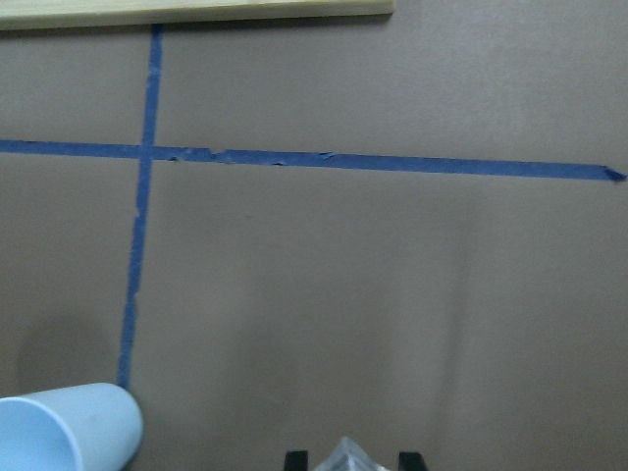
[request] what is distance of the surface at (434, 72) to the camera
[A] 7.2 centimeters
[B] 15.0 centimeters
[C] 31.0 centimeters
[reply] [C] 31.0 centimeters
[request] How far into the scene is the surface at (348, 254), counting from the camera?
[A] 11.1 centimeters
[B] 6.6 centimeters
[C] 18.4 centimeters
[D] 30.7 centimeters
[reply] [D] 30.7 centimeters
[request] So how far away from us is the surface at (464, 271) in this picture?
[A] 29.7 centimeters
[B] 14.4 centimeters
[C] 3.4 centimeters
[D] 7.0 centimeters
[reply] [A] 29.7 centimeters
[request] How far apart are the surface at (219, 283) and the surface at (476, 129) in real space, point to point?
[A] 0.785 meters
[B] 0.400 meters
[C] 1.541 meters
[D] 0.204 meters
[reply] [D] 0.204 meters
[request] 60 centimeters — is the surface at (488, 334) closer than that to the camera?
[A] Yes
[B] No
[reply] [A] Yes
